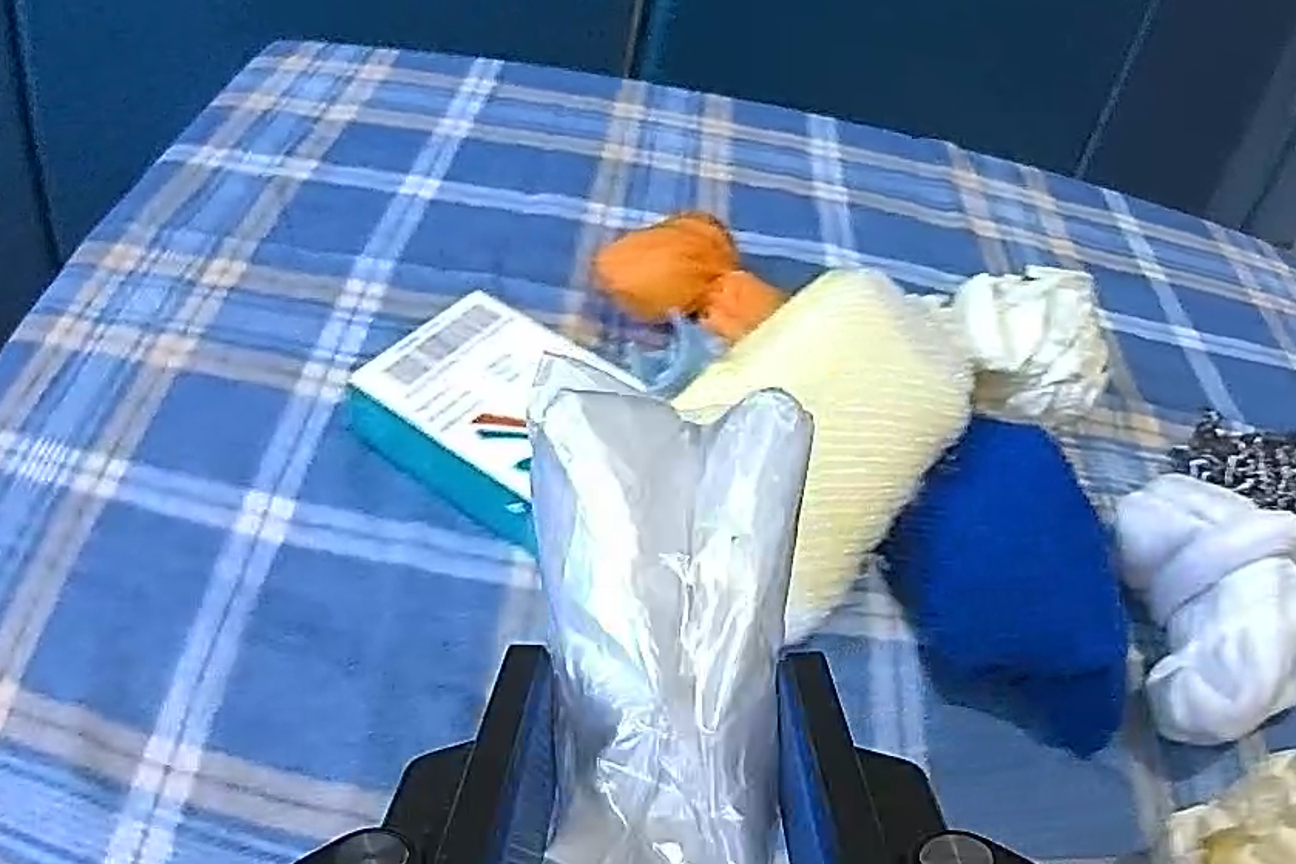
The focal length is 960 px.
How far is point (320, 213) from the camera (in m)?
0.303
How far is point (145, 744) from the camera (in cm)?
16.6
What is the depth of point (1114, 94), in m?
0.773
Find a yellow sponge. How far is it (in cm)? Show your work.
Pixel: (870, 366)
Edges: (746, 337), (895, 515)
Span in pixels = √((895 − 746)² + (515 − 337)²) = 232 px
Actual span ≈ 5.3 cm
Distance from the camera = focal length × actual span ÷ span in pixels = 960 × 5.3 ÷ 232 = 21.9 cm
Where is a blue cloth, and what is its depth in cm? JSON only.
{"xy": [1000, 560], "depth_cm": 21.1}
